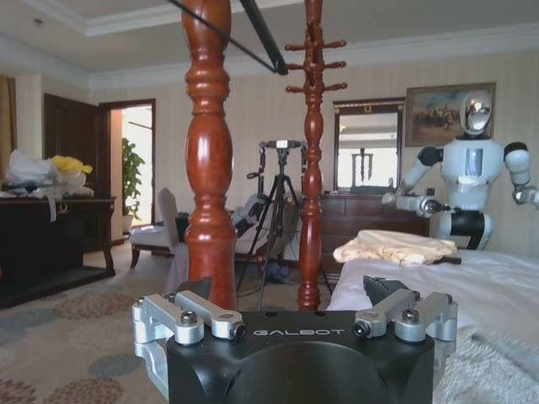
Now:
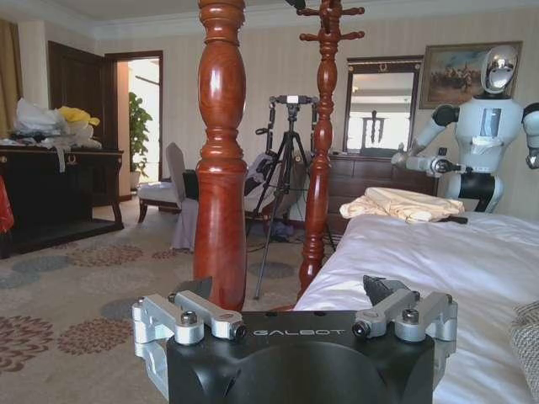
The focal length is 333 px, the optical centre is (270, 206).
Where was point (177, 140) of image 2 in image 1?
[169, 183]
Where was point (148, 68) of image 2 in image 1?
[141, 115]
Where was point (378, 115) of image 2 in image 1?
[366, 151]
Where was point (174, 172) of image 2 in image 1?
[167, 217]
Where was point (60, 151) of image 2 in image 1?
[51, 200]
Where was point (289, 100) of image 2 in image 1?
[278, 145]
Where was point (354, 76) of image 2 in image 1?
[341, 117]
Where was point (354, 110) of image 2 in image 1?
[343, 147]
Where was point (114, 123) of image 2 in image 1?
[107, 168]
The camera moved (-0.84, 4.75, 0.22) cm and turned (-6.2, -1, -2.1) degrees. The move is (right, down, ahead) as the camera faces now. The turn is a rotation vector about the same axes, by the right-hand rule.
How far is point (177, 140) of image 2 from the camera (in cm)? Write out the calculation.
Match in image 1: (169, 183)
Lens distortion: small
Corrected for the turn = (169, 183) rotated by (6.2, 1, 2.1) degrees = (176, 143)
Disparity in y = 143 - 140 = 3 px, too small to triangulate
Depth: about 434.3 cm
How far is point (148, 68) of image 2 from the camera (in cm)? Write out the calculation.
Match in image 1: (141, 115)
Lens distortion: small
Corrected for the turn = (141, 115) rotated by (6.2, 1, 2.1) degrees = (147, 71)
Disparity in y = 71 - 68 = 3 px, too small to triangulate
Depth: about 452.4 cm
